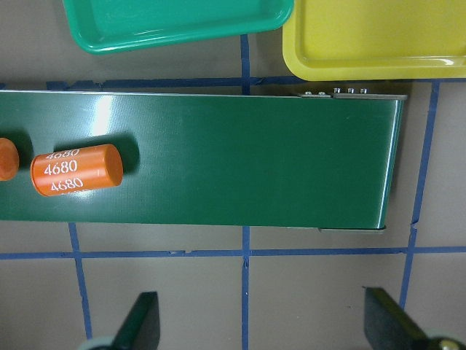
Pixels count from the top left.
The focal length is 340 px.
Prompt: tool tip to the orange cylinder at (88, 168), distance please
I need it in centimeters. Roughly is fine.
Response: 26 centimeters

